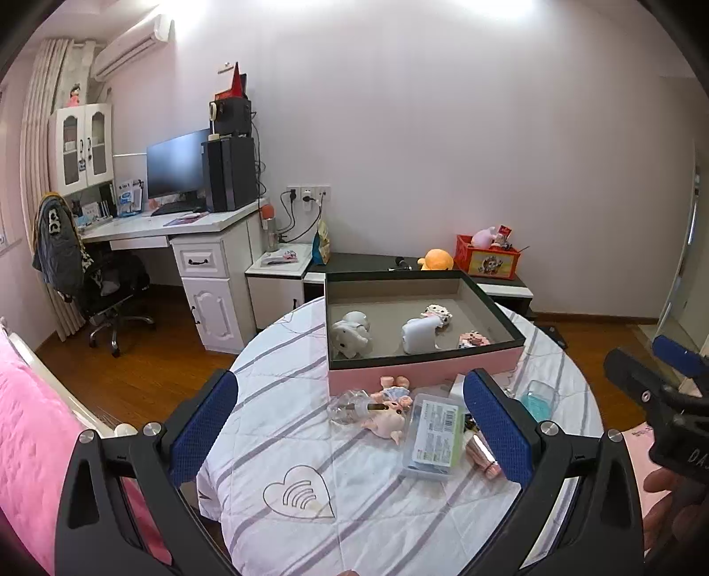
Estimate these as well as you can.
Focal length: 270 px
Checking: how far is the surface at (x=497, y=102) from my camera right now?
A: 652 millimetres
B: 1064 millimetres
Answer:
B
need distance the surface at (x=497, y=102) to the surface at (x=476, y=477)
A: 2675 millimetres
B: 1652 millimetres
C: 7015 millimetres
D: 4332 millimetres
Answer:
B
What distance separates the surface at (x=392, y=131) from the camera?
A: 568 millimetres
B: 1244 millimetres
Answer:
B
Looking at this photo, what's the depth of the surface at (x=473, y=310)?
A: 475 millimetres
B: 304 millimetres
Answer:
A
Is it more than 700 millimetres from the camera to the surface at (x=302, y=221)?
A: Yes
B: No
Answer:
A
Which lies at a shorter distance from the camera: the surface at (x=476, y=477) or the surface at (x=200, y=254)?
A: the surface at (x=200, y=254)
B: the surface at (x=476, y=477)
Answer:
B
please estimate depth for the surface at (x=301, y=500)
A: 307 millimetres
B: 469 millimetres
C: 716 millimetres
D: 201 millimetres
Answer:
D
